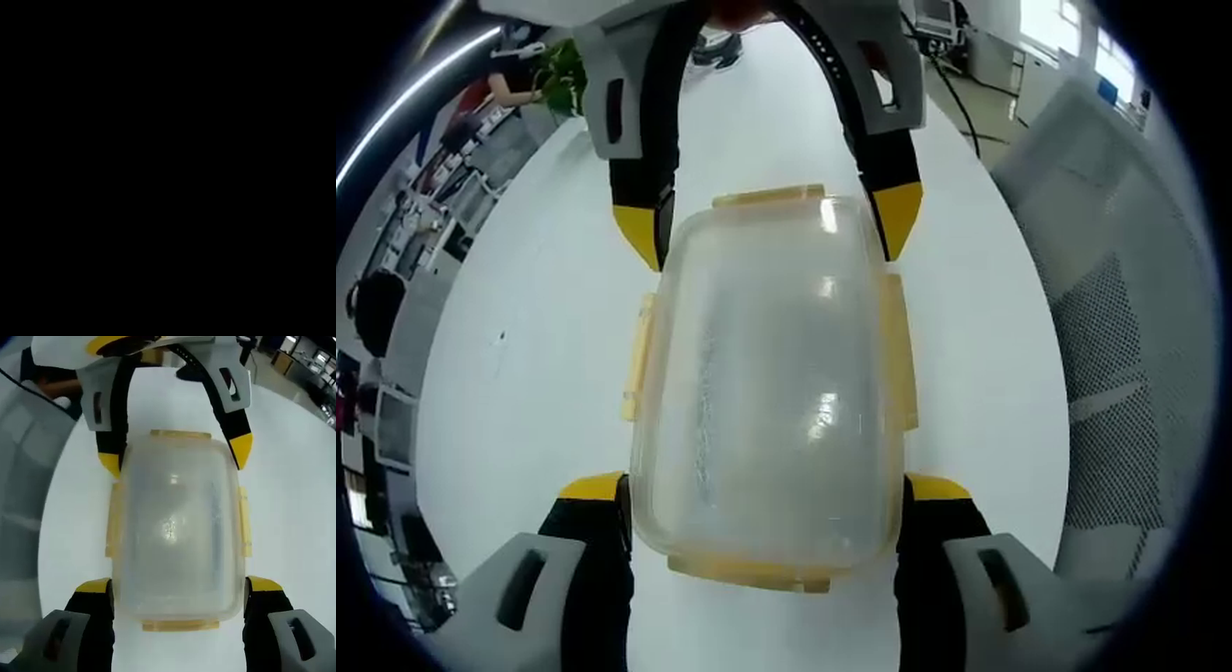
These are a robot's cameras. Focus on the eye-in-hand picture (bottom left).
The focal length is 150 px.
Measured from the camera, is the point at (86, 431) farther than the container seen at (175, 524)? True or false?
True.

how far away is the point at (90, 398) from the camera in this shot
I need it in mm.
Estimated at 81 millimetres.

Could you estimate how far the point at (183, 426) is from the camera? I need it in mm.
Somewhere near 237 millimetres.

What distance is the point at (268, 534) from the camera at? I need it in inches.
Estimated at 7.3 inches.

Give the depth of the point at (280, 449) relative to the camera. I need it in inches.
It's roughly 9.3 inches from the lens.

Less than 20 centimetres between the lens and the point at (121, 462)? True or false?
True.

